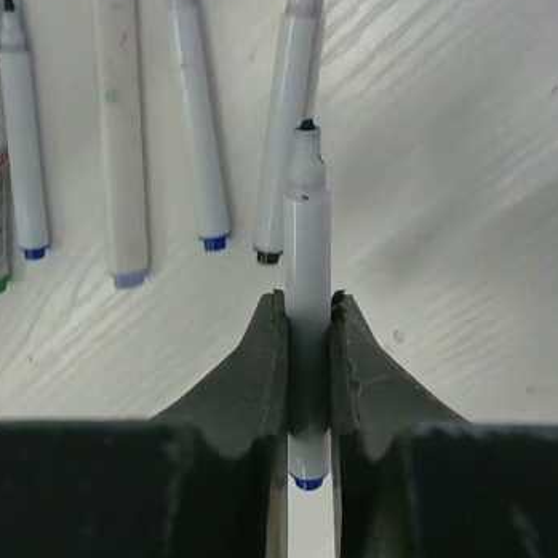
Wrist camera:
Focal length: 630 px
From this vantage point, how far off is the blue cap at 127,279 (centimeters)? roughly 20.5 centimetres
How far is the smooth white pen barrel at 309,199 from me, looking through this camera (centimeters)? roughly 11.3 centimetres
Compute the real length of the smooth white pen barrel at 309,199. Give it in centimeters. roughly 7.3 centimetres
